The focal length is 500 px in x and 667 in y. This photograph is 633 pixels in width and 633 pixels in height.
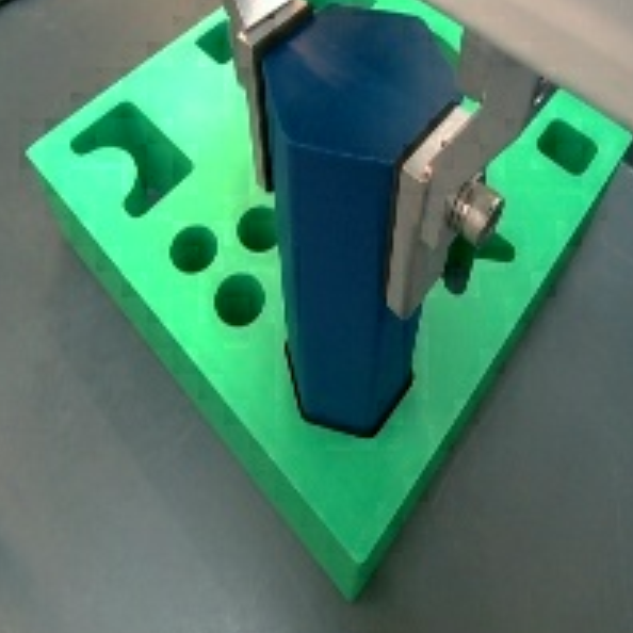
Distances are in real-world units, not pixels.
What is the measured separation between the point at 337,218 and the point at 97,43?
325mm

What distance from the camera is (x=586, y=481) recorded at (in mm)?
230

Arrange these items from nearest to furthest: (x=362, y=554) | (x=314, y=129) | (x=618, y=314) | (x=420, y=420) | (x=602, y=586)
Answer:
(x=314, y=129)
(x=362, y=554)
(x=420, y=420)
(x=602, y=586)
(x=618, y=314)

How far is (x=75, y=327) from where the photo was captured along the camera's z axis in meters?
0.262

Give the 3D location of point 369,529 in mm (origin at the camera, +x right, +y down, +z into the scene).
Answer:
(18, 55, 173)

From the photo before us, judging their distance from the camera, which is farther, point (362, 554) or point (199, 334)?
point (199, 334)

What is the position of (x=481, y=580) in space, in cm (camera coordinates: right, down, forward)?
(7.0, 8.4, 21.1)

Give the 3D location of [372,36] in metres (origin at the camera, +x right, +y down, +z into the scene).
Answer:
(0.015, -0.056, 0.134)

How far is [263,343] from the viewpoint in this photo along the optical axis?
0.202 metres

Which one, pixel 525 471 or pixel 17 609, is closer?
pixel 17 609

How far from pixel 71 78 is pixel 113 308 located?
0.162 metres

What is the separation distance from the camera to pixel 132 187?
0.239 m

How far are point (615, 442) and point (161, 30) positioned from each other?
361mm

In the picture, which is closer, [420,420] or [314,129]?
[314,129]

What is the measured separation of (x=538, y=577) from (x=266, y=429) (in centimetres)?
12.7

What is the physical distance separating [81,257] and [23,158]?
0.088 meters

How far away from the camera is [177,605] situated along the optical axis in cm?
20.5

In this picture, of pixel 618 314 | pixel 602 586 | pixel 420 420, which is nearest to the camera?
pixel 420 420

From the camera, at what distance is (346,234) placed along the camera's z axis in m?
0.126

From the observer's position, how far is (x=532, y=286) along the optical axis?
0.715 feet

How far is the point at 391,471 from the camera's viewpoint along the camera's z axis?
0.180 metres

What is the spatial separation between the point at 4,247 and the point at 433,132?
0.266m

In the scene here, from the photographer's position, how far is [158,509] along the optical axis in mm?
222
